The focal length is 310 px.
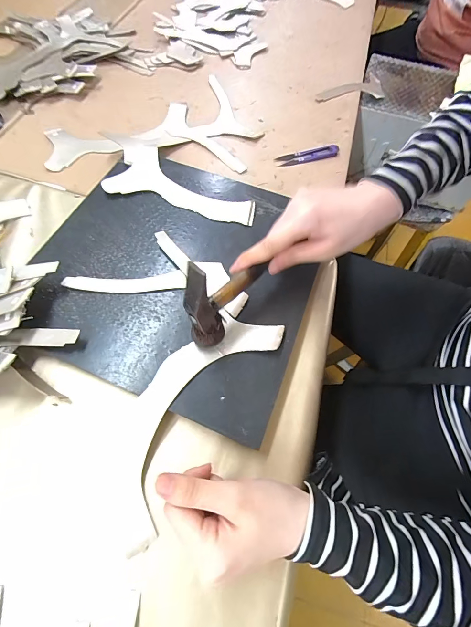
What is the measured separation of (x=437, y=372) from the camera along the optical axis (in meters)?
0.379

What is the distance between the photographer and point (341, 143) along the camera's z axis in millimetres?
485

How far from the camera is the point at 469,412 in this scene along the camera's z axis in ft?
1.115

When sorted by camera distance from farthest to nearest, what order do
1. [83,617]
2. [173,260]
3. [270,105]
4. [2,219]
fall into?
[270,105] > [2,219] > [173,260] > [83,617]

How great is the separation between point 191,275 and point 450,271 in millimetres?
949

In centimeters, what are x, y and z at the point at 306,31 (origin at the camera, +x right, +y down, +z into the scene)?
(15.0, -59.5, 64.8)

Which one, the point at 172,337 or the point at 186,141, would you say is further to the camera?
the point at 186,141

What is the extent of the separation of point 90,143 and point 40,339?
1.112 ft

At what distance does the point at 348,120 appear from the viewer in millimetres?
520

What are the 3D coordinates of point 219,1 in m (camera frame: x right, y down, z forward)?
(-0.037, -0.710, 0.696)

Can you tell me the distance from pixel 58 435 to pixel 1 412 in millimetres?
59

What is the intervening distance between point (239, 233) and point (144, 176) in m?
0.150

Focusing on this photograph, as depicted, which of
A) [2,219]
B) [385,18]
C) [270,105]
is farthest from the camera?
[385,18]

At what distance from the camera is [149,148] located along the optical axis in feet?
1.371

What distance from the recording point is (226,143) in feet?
1.588

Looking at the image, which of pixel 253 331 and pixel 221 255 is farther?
pixel 221 255

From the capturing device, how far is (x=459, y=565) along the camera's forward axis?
231 millimetres

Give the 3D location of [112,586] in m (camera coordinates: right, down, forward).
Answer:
(-0.095, 0.210, 0.237)

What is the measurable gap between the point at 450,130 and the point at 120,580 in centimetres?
48.5

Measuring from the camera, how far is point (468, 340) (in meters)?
0.377

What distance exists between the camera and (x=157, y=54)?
0.586m

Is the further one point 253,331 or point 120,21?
point 120,21

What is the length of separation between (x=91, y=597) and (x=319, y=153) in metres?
0.573
